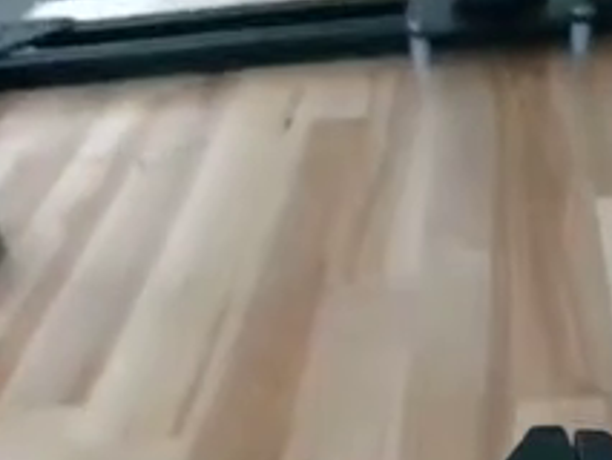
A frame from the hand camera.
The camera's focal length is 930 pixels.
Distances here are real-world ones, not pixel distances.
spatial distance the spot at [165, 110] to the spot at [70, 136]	6.1 cm
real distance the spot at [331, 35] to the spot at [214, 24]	10.5 cm
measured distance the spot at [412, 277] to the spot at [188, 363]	10.8 cm
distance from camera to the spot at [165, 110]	65.2 cm
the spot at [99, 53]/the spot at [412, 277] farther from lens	The spot at [99, 53]
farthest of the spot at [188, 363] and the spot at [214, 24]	The spot at [214, 24]
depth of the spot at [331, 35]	66.8 cm
